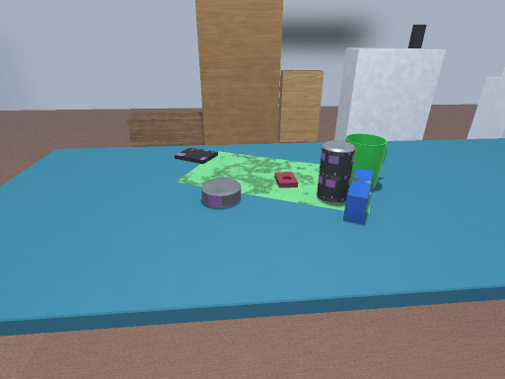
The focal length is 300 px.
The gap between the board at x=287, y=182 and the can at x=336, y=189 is 0.052 m.
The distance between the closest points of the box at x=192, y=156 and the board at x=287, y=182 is 0.210 m.
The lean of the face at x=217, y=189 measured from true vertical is 88 degrees.
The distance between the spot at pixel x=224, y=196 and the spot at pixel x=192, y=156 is 0.298 m.
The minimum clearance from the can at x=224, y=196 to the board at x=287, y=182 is 0.099 m.
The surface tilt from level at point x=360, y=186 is 0 degrees.
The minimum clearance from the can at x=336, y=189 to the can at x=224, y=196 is 0.167 m.
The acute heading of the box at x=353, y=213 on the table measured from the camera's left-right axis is 66 degrees.
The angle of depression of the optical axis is 26 degrees.
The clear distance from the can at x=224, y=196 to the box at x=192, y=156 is 0.173 m.
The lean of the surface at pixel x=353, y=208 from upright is 0 degrees.
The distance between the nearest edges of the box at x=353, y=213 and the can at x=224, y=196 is 0.214 m.
